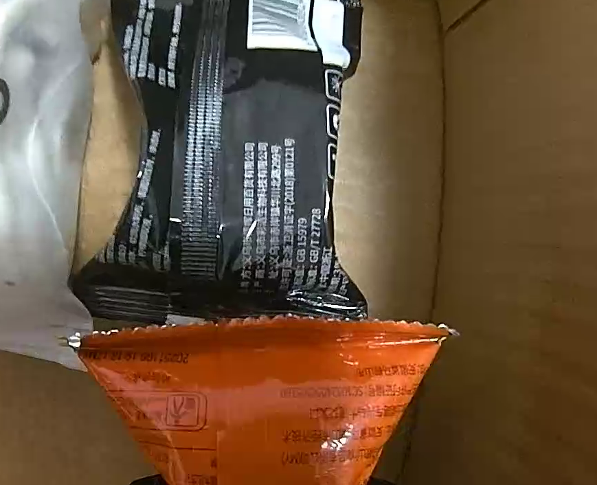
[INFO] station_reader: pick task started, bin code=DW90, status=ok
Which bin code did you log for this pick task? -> Bin code DW90.
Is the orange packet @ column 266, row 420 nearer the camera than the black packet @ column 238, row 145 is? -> yes
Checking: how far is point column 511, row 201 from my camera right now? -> about 9.5 centimetres
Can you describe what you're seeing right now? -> I see an orange packet with dark printing in front of a black packet with white printing and a pale plastic wrapper, all in a cardboard box.
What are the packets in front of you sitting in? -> The packets are in a cardboard box.
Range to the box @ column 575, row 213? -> about 7.2 centimetres
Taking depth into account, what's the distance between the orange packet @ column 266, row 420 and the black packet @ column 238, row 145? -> about 6.0 centimetres
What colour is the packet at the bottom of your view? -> The packet at the bottom is orange.
